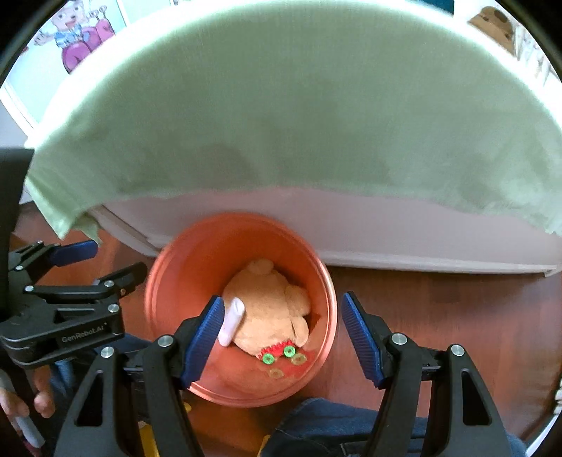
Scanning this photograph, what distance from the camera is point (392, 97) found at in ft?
0.285

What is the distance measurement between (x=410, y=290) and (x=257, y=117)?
0.542 meters

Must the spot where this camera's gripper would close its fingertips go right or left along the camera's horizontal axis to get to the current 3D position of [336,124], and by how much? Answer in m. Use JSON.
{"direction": "right", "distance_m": 0.031}

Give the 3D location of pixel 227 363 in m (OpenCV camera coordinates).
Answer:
(-0.094, 0.198, 0.315)

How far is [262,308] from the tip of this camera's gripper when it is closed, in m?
0.230

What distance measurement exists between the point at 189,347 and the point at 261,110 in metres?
0.128

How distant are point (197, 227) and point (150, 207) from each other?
0.105 metres

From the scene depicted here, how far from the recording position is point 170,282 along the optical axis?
281 millimetres

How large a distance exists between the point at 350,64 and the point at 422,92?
0.043 meters

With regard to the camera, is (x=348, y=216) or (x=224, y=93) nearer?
(x=224, y=93)

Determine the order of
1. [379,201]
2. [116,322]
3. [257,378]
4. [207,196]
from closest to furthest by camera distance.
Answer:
1. [116,322]
2. [379,201]
3. [207,196]
4. [257,378]

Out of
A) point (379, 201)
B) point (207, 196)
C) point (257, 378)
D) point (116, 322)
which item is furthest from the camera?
point (257, 378)

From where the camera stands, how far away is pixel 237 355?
0.344 meters

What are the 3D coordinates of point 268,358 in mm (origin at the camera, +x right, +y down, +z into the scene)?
(-26, 192, 331)

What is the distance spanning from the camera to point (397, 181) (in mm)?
154

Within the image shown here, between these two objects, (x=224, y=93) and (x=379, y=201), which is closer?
(x=224, y=93)

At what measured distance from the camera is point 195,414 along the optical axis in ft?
1.335

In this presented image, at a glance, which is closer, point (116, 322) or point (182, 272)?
point (116, 322)

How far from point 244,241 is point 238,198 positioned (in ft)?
0.330

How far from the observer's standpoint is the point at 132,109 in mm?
102

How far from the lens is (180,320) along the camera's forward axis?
306 mm

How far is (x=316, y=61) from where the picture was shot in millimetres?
77

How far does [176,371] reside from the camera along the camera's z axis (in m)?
0.061

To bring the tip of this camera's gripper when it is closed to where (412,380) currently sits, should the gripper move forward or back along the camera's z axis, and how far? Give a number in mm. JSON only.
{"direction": "back", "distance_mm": 78}

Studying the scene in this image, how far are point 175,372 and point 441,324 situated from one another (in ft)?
2.093

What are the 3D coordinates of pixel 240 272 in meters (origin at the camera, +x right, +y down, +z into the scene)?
(-0.082, 0.053, 0.399)

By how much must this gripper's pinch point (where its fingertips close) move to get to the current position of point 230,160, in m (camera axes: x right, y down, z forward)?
(-0.043, -0.102, 0.029)
